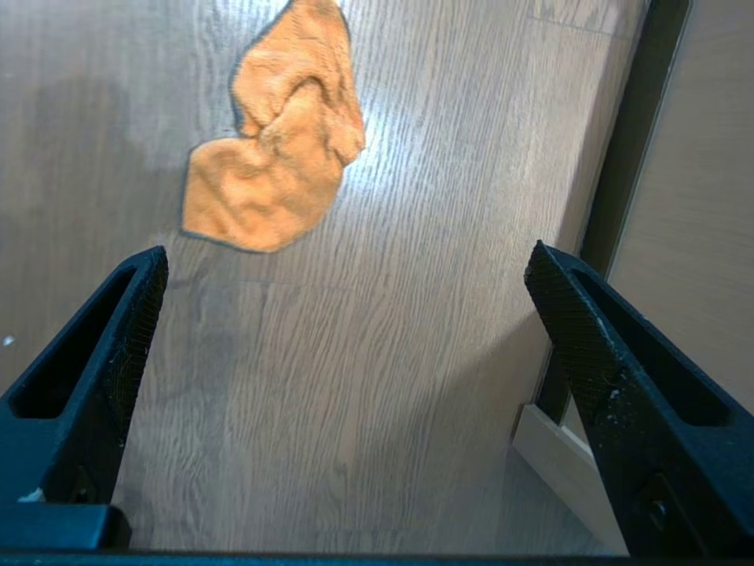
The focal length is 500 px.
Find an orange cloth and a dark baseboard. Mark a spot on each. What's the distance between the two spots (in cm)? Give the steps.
Orange cloth: at (277, 157), depth ≈ 48.1 cm
Dark baseboard: at (623, 157), depth ≈ 52.5 cm
Gap in the image plane ≈ 36.6 cm
Depth gap = 52.5 − 48.1 = 4.4 cm
Total distance = √(gap in the image plane² + depth gap²) = √(36.6² + 4.4²) = 36.9 cm
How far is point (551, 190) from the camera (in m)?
0.565
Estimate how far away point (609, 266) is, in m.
0.527
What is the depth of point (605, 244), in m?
0.536
